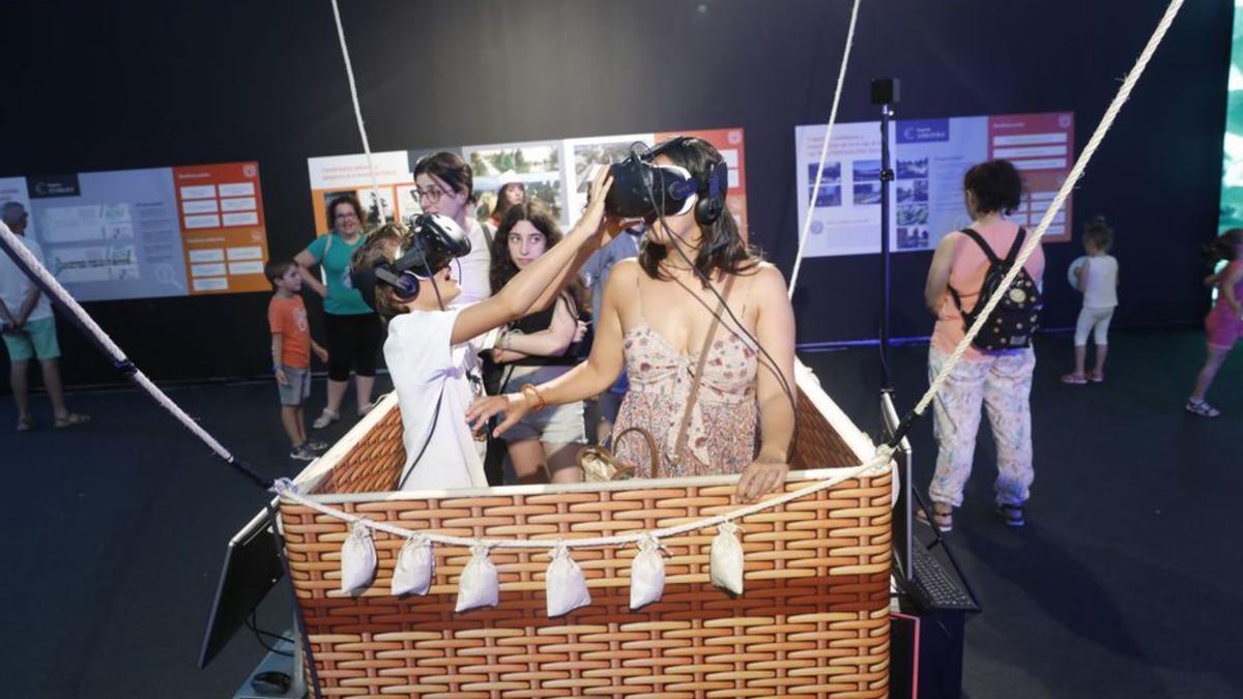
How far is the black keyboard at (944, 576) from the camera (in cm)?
190.2
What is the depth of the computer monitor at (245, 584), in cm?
153.4
